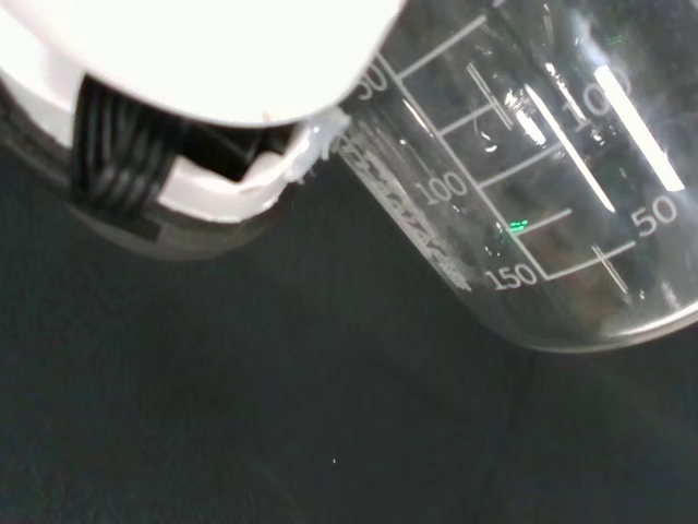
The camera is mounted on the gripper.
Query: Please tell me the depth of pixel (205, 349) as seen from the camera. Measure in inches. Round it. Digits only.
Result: 9
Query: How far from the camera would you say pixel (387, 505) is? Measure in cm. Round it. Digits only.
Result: 27
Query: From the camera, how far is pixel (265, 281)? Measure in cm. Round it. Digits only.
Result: 24
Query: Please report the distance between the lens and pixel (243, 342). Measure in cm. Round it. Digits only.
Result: 24
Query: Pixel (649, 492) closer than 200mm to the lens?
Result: no
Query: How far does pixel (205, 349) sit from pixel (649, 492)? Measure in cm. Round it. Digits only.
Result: 27
